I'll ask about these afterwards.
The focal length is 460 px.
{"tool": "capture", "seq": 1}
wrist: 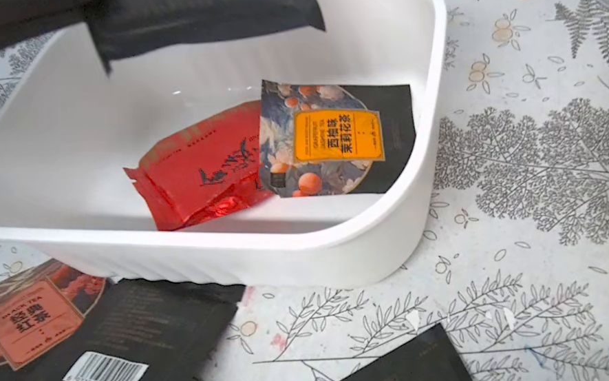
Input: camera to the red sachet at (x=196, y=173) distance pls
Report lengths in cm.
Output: 27.9
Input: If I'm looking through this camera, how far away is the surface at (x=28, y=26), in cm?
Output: 17.9
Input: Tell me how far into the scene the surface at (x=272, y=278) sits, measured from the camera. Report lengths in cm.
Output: 23.6
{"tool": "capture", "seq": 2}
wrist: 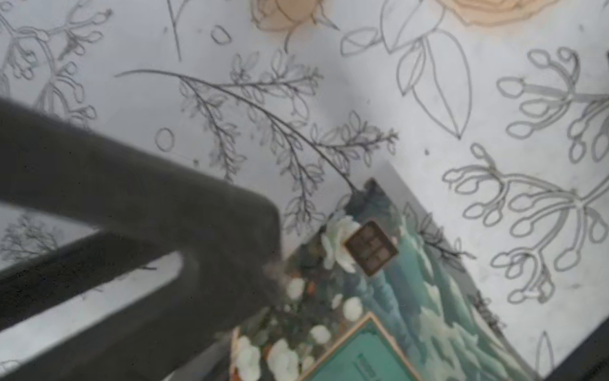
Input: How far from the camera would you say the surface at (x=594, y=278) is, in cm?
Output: 8.4
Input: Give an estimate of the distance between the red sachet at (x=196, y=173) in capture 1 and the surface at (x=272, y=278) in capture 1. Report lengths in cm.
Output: 7.7
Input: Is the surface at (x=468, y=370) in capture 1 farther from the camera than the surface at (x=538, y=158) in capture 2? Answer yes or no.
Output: Yes.
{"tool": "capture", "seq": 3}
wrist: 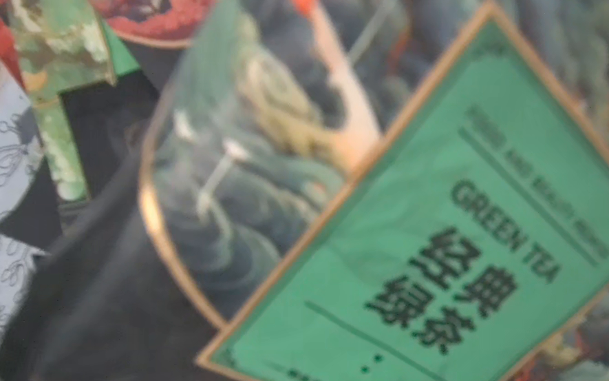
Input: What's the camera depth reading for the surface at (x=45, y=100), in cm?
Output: 11.6
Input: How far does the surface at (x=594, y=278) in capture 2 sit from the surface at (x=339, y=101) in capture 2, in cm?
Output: 7.2
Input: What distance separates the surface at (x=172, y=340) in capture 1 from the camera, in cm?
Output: 24.2
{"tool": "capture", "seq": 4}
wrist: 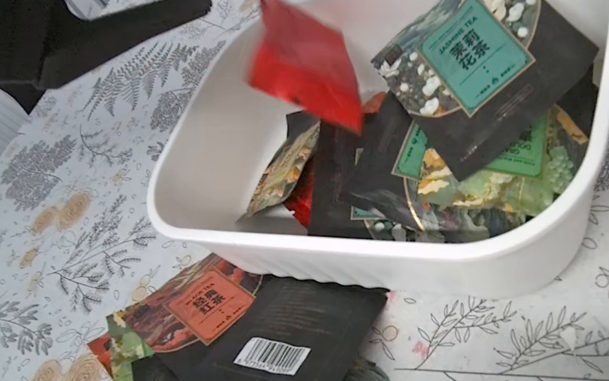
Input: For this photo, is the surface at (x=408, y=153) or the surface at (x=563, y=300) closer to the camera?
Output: surface at (x=563, y=300)
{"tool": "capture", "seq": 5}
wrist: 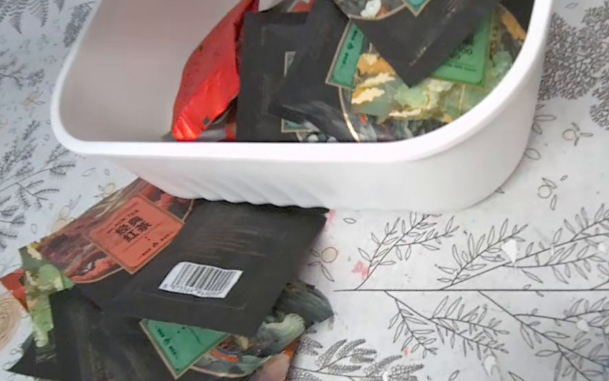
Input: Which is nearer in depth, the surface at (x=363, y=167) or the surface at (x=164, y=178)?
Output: surface at (x=363, y=167)
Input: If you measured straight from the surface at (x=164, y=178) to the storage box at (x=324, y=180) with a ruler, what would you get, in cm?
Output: 10.2
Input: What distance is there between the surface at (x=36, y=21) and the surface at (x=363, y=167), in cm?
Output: 44.5
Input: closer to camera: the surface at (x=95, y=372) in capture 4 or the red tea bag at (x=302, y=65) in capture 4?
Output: red tea bag at (x=302, y=65) in capture 4
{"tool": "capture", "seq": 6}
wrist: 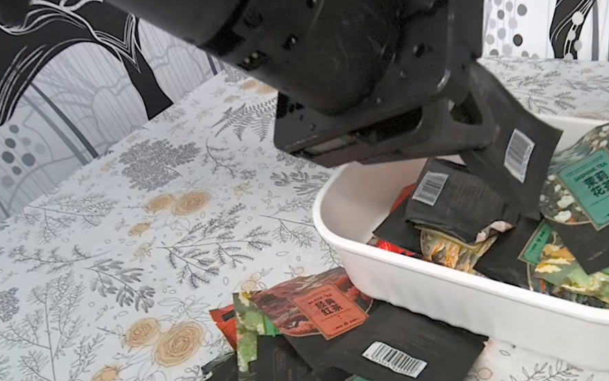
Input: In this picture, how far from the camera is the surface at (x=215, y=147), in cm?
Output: 61.0
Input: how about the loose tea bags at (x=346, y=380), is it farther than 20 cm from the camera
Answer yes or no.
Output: Yes.
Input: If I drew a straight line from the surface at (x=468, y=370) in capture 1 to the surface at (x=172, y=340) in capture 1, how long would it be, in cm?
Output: 14.6
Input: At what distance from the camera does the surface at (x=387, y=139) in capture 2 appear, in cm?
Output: 11.3
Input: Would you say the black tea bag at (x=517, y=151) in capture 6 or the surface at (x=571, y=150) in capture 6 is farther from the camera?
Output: surface at (x=571, y=150) in capture 6
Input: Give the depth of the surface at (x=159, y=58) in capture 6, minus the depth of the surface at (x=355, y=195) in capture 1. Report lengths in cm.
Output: 53.3
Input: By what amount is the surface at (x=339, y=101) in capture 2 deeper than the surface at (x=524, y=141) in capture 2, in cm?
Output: 2.4
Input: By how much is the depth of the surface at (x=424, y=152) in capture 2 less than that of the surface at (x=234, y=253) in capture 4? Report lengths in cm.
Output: 16.1
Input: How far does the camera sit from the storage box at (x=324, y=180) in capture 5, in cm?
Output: 19.8
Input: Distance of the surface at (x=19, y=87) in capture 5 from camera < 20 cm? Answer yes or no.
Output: No.
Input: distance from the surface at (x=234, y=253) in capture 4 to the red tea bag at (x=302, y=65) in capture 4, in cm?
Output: 10.0
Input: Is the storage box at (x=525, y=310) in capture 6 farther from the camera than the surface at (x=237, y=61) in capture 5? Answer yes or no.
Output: No.
